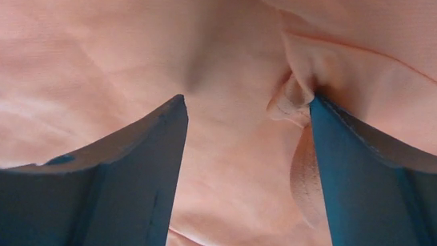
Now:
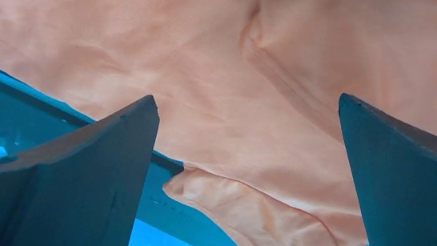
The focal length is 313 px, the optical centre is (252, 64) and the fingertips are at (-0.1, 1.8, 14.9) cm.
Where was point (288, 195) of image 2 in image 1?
[212, 243]
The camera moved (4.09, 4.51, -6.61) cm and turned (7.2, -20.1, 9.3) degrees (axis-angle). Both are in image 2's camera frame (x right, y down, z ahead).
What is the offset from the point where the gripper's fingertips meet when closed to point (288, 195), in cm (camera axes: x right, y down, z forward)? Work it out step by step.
In image 1: (212, 243)
Lens distortion: small
Without the rotation = (212, 243) rotated by (-7.2, 20.1, -9.3) degrees = (362, 303)
Disparity in y = 303 - 195 = 108 px
Pixels from centre = 303 - 64 = 239 px
Depth = (focal length · move down - pixels from centre · move ahead) / disparity = (313 · 4.51 - 239 · (-6.61)) / 108 = (1411.63 - (-1579.79)) / 108 = 2991.42 / 108 = 27.7 cm
Right of the camera = (x - centre x) · depth / focal length = (288 - 252) · 27.7 / 313 = 3.2 cm
Down from the camera = (y - centre y) · depth / focal length = (195 - 64) · 27.7 / 313 = 11.6 cm
Offset = (right, down, depth) - fingertips = (3.2, 11.6, 27.7) - (-0.1, 1.8, 14.9) = (3.3, 9.8, 12.8) cm
Would closing now pinch that exact spot? no
